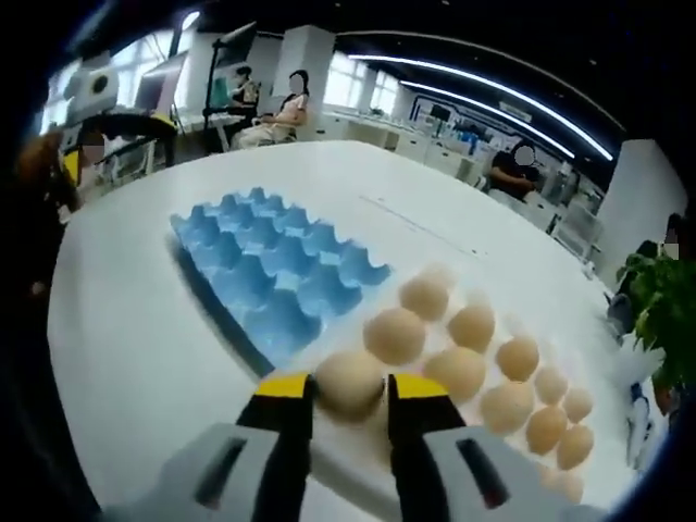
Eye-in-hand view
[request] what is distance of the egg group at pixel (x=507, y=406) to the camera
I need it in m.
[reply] around 0.105 m
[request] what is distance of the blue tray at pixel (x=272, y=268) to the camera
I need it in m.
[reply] around 0.191 m
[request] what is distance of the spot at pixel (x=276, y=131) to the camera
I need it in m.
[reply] around 1.830 m
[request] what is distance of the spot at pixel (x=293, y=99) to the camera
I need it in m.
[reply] around 1.756 m
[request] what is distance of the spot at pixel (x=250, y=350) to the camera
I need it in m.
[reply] around 0.155 m
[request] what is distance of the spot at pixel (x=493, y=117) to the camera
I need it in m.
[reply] around 4.265 m
